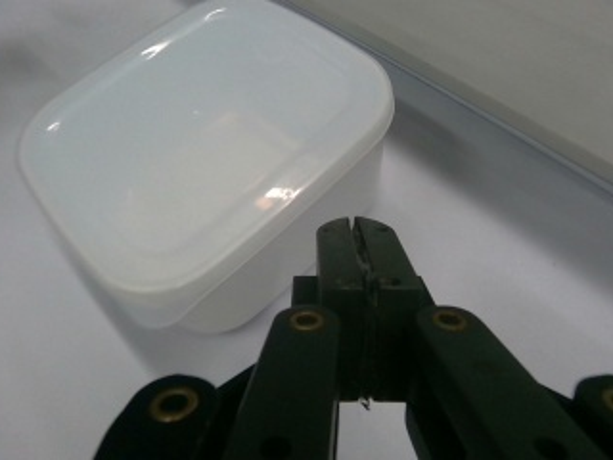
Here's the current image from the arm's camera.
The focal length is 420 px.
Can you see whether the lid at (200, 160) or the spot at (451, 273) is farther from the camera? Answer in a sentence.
Comparing the lid at (200, 160) with the spot at (451, 273), the object at greater depth is the spot at (451, 273).
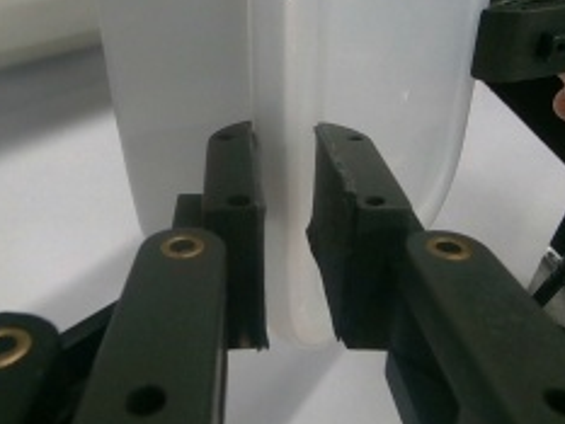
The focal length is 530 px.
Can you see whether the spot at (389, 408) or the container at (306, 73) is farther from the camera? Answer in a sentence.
Comparing the spot at (389, 408) with the container at (306, 73), the object at greater depth is the spot at (389, 408).
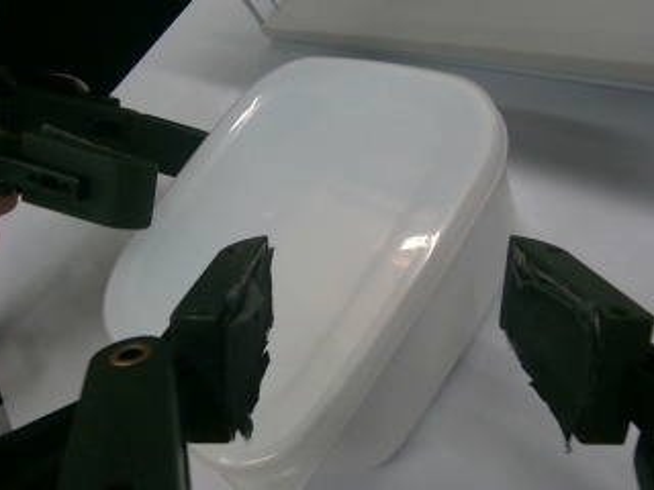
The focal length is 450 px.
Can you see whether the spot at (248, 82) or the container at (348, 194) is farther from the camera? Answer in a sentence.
Comparing the spot at (248, 82) with the container at (348, 194), the object at greater depth is the spot at (248, 82).
